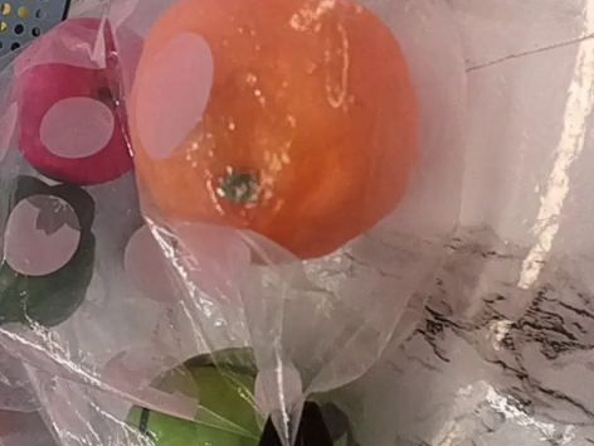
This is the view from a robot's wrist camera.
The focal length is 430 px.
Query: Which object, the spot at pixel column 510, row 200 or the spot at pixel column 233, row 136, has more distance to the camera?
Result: spot at pixel column 510, row 200
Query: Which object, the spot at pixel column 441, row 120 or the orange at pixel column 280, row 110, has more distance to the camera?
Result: spot at pixel column 441, row 120
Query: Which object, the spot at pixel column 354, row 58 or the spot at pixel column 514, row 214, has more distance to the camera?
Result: spot at pixel column 514, row 214
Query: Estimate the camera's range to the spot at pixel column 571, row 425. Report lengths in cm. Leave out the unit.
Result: 9.9
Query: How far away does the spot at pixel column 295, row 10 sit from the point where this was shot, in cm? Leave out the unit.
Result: 8.2
